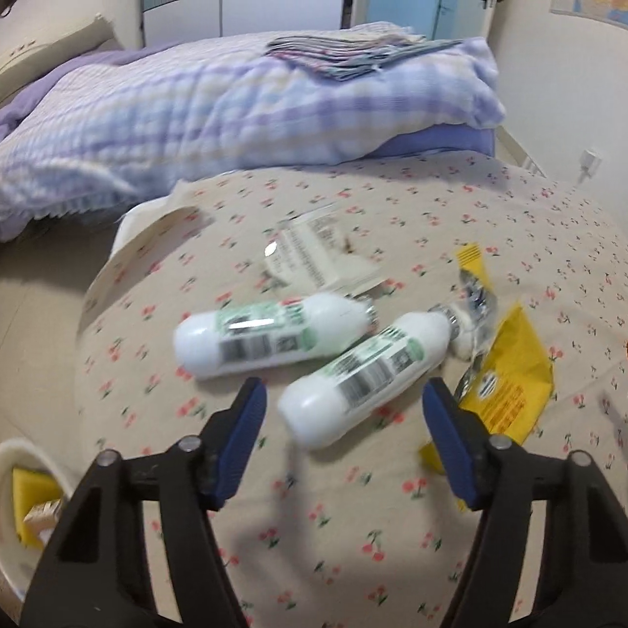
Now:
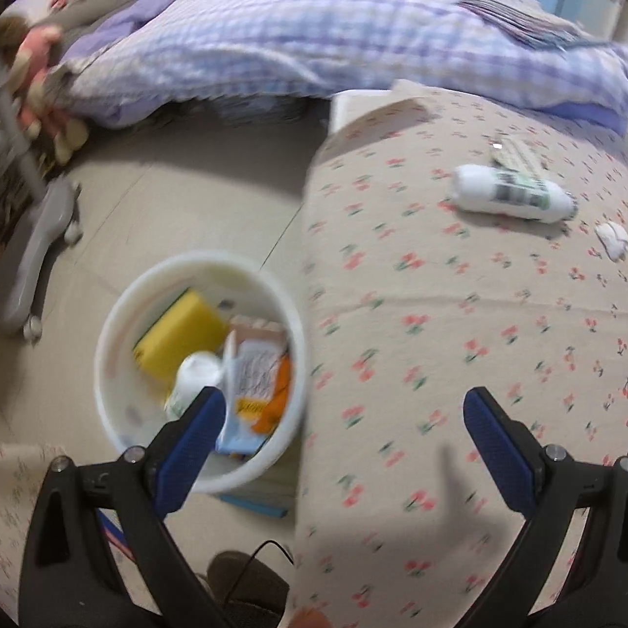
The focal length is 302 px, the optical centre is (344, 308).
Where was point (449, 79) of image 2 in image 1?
[245, 156]
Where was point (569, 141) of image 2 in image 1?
[404, 188]
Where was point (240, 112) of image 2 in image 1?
[100, 217]
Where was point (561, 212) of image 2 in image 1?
[341, 342]
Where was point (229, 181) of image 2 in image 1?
hidden
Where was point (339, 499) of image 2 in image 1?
out of view
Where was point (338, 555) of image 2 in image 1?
out of view
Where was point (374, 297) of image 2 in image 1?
hidden
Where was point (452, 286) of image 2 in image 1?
hidden
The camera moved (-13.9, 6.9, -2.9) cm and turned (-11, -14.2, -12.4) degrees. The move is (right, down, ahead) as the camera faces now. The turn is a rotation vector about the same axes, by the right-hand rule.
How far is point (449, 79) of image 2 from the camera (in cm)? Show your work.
In image 1: (245, 156)
Lens distortion: too large to triangulate
Estimated depth ~ 30.6 cm
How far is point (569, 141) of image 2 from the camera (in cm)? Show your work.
In image 1: (404, 188)
Lens distortion: too large to triangulate
Estimated depth ~ 27.4 cm
